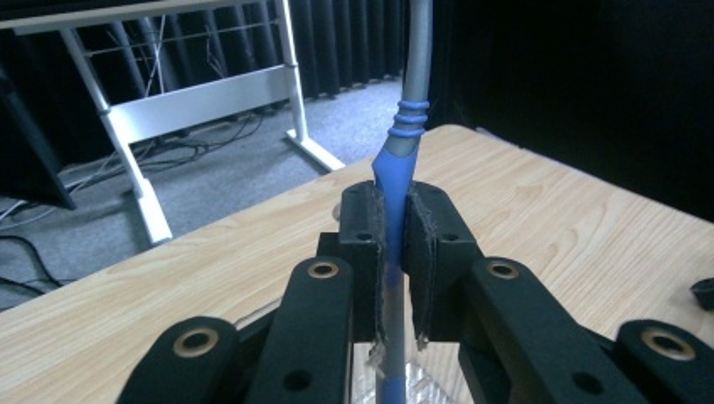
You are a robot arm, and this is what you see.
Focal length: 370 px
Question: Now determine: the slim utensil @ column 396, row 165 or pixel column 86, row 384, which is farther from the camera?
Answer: Pixel column 86, row 384

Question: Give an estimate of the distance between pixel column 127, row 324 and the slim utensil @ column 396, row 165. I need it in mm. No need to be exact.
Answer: 298 mm

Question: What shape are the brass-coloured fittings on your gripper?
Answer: Round

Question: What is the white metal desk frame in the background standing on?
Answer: The grey carpet

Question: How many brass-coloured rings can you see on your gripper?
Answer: There are four brass-coloured rings on my gripper.

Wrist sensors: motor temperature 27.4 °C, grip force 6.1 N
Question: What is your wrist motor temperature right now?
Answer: My wrist motor temperature is 27.4 °C.

